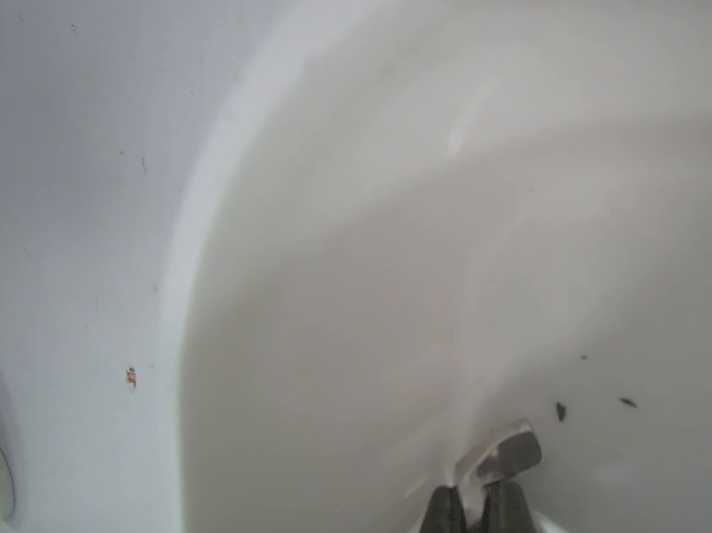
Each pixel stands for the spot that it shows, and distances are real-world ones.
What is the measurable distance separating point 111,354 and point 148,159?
9.3 cm

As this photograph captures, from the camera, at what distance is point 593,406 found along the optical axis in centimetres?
8.2

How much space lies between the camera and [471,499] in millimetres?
98

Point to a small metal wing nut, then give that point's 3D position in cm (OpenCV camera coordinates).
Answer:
(509,450), at (3.8, 4.2, 9.6)

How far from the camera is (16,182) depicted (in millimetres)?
264

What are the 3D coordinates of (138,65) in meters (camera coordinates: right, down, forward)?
(-0.082, -0.073, 0.177)

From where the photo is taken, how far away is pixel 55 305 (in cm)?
25.1

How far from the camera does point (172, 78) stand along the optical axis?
164 millimetres

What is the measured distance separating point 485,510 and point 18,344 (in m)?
0.303

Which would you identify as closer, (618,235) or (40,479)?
(618,235)

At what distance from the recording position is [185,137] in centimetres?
16.3

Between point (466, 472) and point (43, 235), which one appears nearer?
point (466, 472)

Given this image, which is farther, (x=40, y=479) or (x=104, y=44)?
(x=40, y=479)

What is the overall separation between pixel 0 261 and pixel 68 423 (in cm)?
10.6

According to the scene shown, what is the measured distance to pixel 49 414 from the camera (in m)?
0.276

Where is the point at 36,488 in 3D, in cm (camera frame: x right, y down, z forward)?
(-19.6, 13.0, 30.4)

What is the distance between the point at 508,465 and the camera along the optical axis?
9.6 cm

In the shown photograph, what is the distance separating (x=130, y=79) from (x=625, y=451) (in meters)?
0.207
